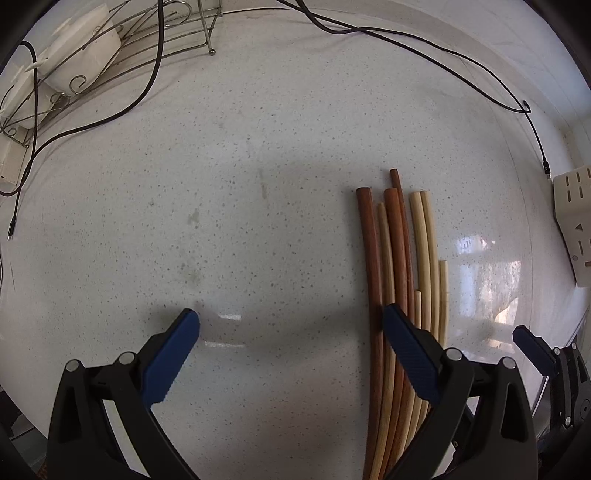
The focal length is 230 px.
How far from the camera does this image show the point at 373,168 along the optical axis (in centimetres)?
12.6

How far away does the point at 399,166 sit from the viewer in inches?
5.02

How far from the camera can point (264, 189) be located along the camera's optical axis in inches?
4.80

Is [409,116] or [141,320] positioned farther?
[409,116]

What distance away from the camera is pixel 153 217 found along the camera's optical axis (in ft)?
0.386

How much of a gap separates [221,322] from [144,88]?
0.647 feet

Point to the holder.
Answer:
[574, 229]

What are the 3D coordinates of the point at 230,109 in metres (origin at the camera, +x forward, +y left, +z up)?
(0.126, 0.041, 0.091)

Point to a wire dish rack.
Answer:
[211,51]

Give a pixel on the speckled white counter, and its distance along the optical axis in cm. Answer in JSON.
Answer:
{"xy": [259, 185], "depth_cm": 12.2}

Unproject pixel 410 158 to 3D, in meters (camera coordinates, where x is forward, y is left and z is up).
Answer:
(0.129, -0.079, 0.059)

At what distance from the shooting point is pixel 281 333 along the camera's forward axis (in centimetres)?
11.5

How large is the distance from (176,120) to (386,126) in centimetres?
14.4

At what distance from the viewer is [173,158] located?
0.398 ft

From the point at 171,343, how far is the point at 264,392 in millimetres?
64

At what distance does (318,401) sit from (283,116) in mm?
177

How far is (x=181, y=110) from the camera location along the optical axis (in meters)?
0.125

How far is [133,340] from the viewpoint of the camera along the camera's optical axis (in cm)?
11.0
